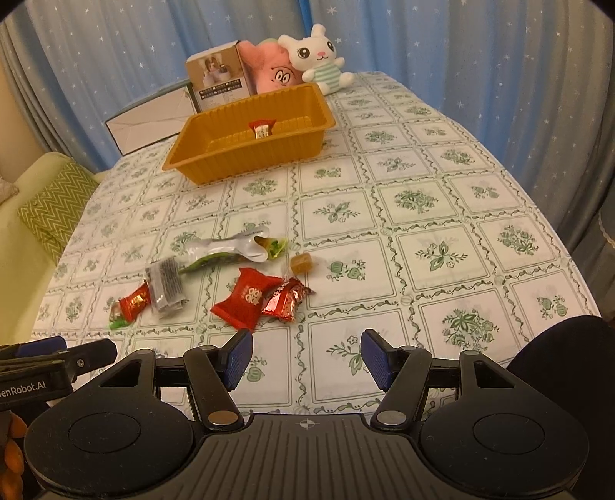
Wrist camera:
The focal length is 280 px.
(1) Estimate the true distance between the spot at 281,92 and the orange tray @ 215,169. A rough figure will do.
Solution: Around 22 cm.
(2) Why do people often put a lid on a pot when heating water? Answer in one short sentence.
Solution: A lid keeps the heat in, so the water boils sooner.
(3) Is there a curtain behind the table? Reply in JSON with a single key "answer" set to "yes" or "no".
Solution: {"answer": "yes"}
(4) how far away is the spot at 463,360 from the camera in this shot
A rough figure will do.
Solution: Around 8 cm.
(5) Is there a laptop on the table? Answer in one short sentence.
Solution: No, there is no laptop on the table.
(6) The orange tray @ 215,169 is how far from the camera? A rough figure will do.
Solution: Around 42 cm.
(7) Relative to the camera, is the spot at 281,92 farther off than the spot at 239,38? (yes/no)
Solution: No.
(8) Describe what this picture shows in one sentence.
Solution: A robot's black gripper reaches over a table with a green-patterned cloth, where small wrapped items lie in front of an orange-yellow bin, with boxes and plush toys at the back.
